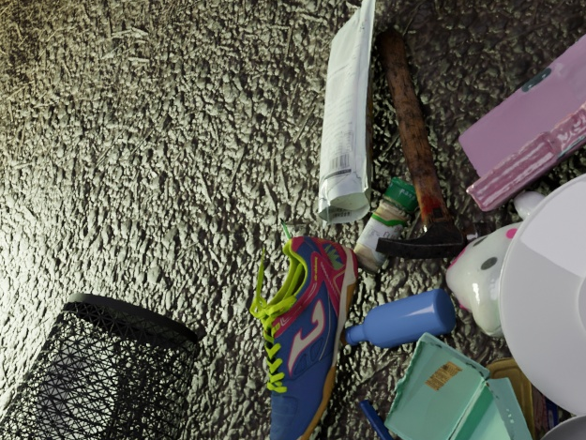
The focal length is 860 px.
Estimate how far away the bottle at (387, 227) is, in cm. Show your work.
Endpoints: (411, 184), (361, 266)
True size ≈ 10.8 cm
Size in pixels = √((411 − 361)² + (266 − 184)²) = 96 px
Distance from the camera = focal length × true size ÷ size in pixels = 860 × 10.8 ÷ 96 = 96.8 cm
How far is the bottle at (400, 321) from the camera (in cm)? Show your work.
Endpoints: (345, 336), (454, 308)
True size ≈ 12.1 cm
Size in pixels = √((454 − 345)² + (336 − 308)²) = 113 px
Distance from the camera = focal length × true size ÷ size in pixels = 860 × 12.1 ÷ 113 = 92.1 cm
